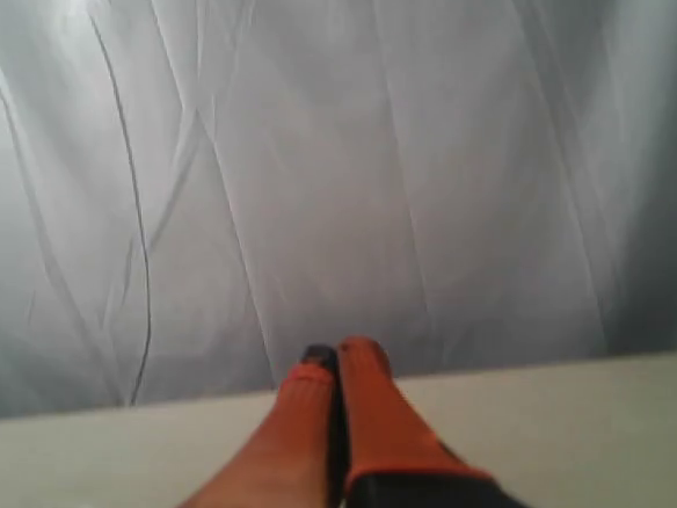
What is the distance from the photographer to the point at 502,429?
0.587 meters

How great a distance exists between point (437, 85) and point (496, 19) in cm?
10.1

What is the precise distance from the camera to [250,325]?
2.776 feet

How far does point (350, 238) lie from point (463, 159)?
0.183 m

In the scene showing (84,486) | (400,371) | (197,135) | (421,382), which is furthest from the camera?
(400,371)

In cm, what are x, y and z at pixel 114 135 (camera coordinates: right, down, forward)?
(-31.0, -16.4, 78.5)

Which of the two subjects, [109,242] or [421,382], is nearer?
[421,382]

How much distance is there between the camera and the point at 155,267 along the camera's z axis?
2.748 ft

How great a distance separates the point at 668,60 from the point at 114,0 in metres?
0.690

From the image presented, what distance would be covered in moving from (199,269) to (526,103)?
498mm

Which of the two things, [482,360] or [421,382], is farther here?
[482,360]

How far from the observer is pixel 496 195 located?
75.0 centimetres

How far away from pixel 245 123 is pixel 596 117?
44.7cm

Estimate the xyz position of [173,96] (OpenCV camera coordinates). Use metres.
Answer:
(-0.221, -0.211, 0.759)

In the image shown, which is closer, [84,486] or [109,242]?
[84,486]

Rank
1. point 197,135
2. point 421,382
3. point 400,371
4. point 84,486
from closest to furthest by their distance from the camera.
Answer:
point 84,486
point 421,382
point 197,135
point 400,371

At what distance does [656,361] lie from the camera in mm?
668

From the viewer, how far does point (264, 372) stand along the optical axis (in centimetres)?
86.8

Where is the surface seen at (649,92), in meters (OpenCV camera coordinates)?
(0.376, -0.196, 0.695)

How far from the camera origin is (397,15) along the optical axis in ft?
2.285

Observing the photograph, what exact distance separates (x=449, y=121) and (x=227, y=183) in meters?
0.309

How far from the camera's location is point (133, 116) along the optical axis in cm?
77.4

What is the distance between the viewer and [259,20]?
0.716m
